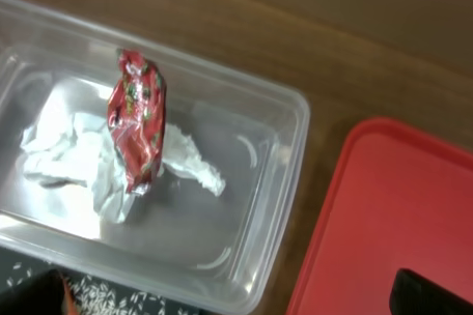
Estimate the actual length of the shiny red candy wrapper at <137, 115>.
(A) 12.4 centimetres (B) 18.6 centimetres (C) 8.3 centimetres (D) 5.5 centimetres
(A)
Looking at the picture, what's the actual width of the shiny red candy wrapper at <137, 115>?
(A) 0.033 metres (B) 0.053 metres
(B)
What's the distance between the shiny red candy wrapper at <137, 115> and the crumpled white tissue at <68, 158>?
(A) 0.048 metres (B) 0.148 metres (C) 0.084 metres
(C)
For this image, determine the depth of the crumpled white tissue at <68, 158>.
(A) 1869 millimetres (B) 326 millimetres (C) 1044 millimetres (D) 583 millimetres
(B)
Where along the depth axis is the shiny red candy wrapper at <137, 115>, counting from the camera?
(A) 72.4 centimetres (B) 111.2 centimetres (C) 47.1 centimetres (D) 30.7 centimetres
(D)
